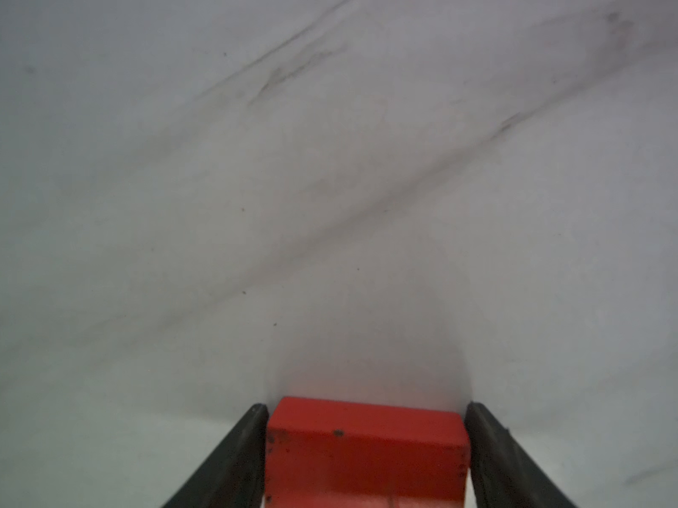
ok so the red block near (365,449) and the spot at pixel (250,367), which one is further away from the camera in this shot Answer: the spot at pixel (250,367)
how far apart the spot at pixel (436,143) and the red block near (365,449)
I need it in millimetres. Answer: about 84mm
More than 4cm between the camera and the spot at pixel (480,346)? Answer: yes
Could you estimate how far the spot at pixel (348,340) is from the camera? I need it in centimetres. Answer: about 9.4cm
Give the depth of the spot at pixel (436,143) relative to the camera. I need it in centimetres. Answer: about 8.4cm
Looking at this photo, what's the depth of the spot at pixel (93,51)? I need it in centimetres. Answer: about 9.3cm
